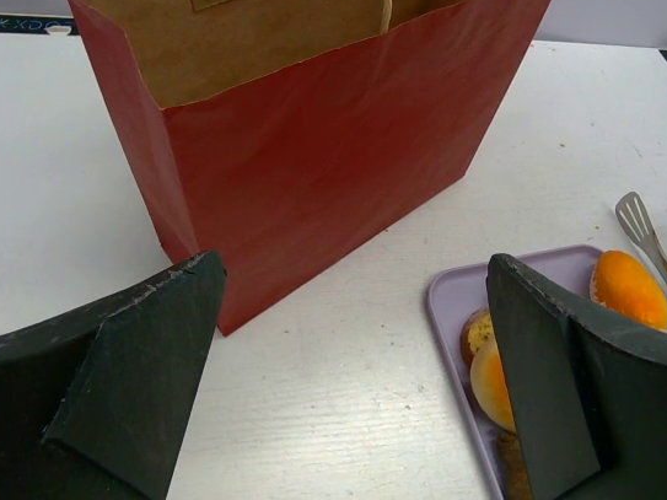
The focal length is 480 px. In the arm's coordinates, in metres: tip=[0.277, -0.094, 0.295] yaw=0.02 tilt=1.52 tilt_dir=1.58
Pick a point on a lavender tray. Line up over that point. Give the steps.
Lavender tray: pixel (457, 291)
Where the gripper would land: (293, 444)
Error right in the image: about 0.146 m
Error up in the image: about 0.143 m
Image right, in the arm's axes = (cos(yaw), sin(yaw)) = (cos(0.02), sin(0.02)) = (1.000, 0.020)
Image up, in the arm's axes = (-sin(yaw), cos(yaw)) = (-0.020, 1.000)
Move = error right * image right + error up * image up = 0.146 * (1.000, 0.020) + 0.143 * (-0.020, 1.000) = (0.143, 0.146) m
Target = tip + move = (0.277, -0.094) + (0.143, 0.146) = (0.420, 0.052) m
Distance to move = sqrt(0.143^2 + 0.146^2) = 0.204 m
Already lined up (within 0.02 m)? 0.204 >= 0.02, so no
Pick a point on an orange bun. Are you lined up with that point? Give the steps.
Orange bun: pixel (623, 285)
Where the gripper would land: (293, 444)
Error right in the image: about 0.282 m
Error up in the image: about 0.131 m
Image right, in the arm's axes = (cos(yaw), sin(yaw)) = (cos(0.02), sin(0.02)) = (1.000, 0.020)
Image up, in the arm's axes = (-sin(yaw), cos(yaw)) = (-0.020, 1.000)
Move = error right * image right + error up * image up = 0.282 * (1.000, 0.020) + 0.131 * (-0.020, 1.000) = (0.279, 0.137) m
Target = tip + move = (0.277, -0.094) + (0.279, 0.137) = (0.556, 0.043) m
Distance to move = sqrt(0.279^2 + 0.137^2) = 0.311 m
Lined up (within 0.02 m)? 0.311 >= 0.02, so no
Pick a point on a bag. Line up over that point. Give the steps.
Bag: pixel (304, 69)
Where the gripper would land: (293, 444)
Error right in the image: about -0.024 m, ignoring height (the point only appears right of the landing spot because of the viewpoint)
Error up in the image: about 0.117 m
Image right, in the arm's axes = (cos(yaw), sin(yaw)) = (cos(0.02), sin(0.02)) = (1.000, 0.020)
Image up, in the arm's axes = (-sin(yaw), cos(yaw)) = (-0.020, 1.000)
Move = error right * image right + error up * image up = -0.024 * (1.000, 0.020) + 0.117 * (-0.020, 1.000) = (-0.026, 0.117) m
Target = tip + move = (0.277, -0.094) + (-0.026, 0.117) = (0.251, 0.023) m
Distance to move = sqrt((-0.026)^2 + 0.117^2) = 0.120 m
Already lined up (within 0.02 m)? 0.120 >= 0.02, so no
